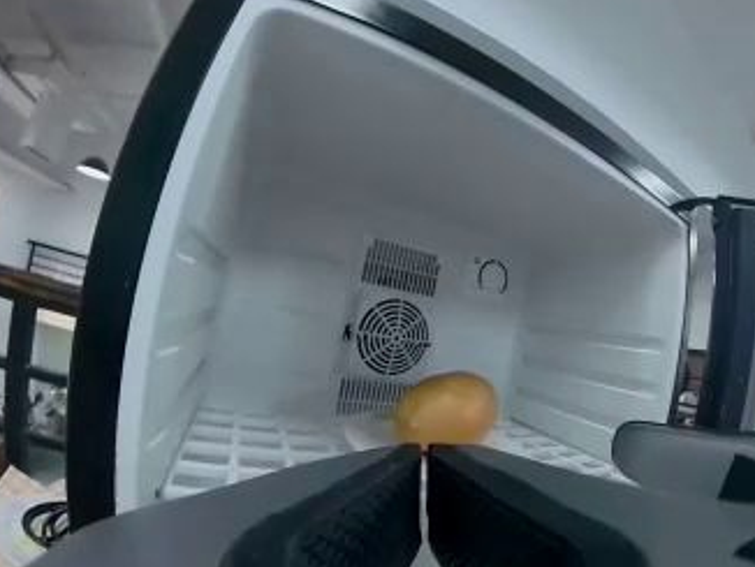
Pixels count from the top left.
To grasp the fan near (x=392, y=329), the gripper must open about 8.5 cm.
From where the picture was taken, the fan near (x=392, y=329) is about 37.4 cm away.
